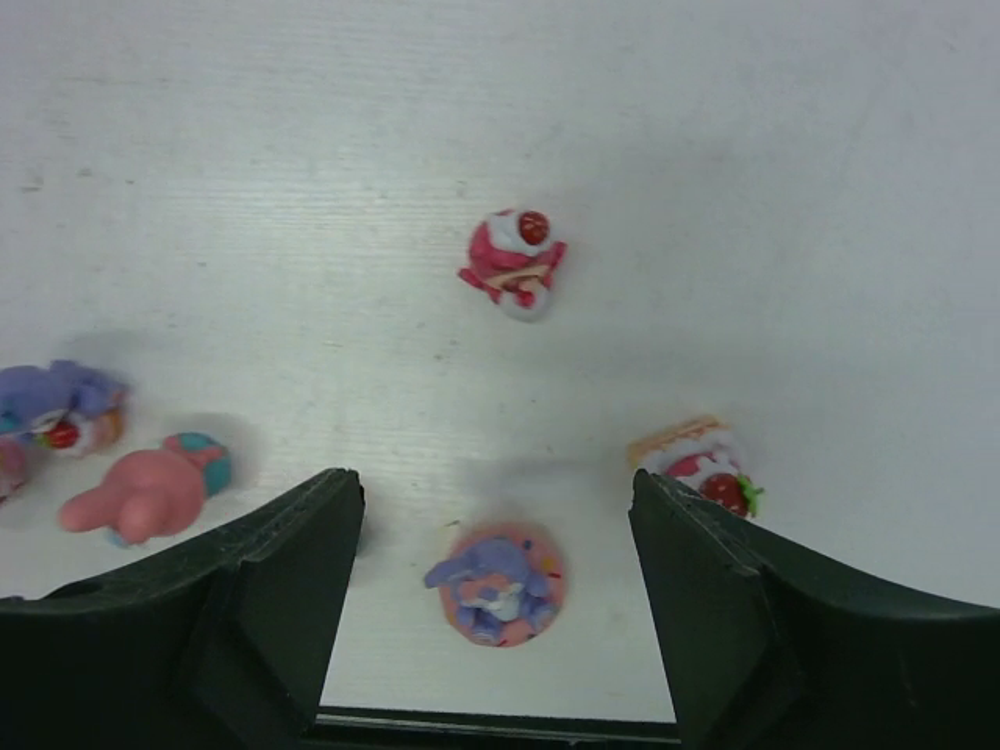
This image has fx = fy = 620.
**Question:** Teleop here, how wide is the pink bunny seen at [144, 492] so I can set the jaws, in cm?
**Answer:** 3.8 cm.

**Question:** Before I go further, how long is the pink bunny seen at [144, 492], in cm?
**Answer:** 7.8 cm.

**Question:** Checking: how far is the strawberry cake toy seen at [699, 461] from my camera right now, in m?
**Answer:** 0.266 m.

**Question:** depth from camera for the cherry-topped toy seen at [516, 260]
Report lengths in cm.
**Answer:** 24.4 cm.

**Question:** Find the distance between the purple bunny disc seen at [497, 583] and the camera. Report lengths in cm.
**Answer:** 27.0 cm.

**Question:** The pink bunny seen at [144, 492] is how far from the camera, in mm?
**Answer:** 258 mm.

